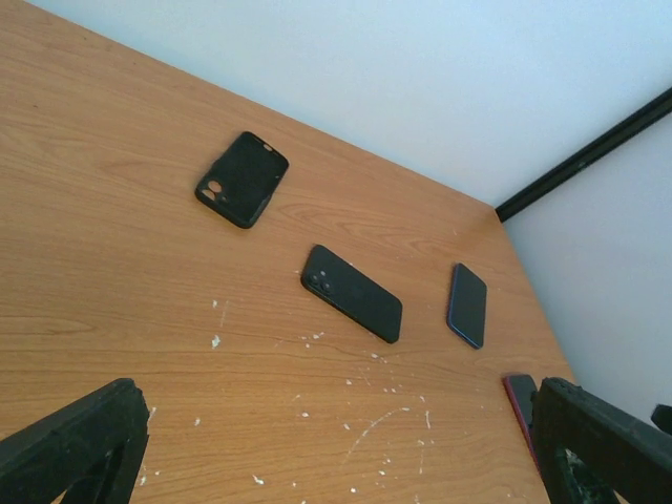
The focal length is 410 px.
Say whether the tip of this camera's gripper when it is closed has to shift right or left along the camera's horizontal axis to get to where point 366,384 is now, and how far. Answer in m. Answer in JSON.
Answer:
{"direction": "right", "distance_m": 0.036}

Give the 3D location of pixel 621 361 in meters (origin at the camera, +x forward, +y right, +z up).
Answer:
(0.725, 0.515, -0.194)

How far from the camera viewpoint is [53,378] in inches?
11.23

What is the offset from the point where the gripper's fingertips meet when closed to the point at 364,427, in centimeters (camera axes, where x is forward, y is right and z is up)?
(32.4, 3.2, -14.4)

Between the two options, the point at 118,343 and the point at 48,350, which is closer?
the point at 48,350

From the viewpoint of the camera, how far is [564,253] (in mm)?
847

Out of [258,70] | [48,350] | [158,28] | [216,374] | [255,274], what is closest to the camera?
[48,350]

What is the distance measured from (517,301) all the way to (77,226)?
28.18 inches

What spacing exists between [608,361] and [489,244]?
29.8 centimetres

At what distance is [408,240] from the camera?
0.66 metres

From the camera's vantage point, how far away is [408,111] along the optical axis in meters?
0.67

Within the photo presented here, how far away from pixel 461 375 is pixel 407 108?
16.51 inches

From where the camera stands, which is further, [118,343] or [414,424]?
[414,424]

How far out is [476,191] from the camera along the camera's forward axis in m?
0.90

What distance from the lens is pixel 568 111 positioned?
0.73m

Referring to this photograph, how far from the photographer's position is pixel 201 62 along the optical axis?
1.777 feet

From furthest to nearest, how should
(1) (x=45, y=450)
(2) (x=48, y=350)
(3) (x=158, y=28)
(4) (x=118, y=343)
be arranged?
(3) (x=158, y=28)
(4) (x=118, y=343)
(2) (x=48, y=350)
(1) (x=45, y=450)

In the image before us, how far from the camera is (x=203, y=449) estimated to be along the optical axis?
31.9cm

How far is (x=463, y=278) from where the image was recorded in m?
0.68

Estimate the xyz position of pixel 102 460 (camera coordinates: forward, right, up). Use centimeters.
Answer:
(8.1, -4.6, -4.1)

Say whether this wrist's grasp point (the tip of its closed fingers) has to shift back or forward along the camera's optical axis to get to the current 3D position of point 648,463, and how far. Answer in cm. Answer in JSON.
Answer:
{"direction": "back", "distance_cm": 3.5}

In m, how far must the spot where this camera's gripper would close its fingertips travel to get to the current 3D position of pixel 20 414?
0.28

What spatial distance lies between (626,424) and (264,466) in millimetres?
327

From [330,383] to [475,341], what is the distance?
0.922 feet

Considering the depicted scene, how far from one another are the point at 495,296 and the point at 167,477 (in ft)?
1.98

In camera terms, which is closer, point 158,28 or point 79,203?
point 79,203

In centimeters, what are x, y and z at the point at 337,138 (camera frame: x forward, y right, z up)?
(69.6, 0.8, 19.5)
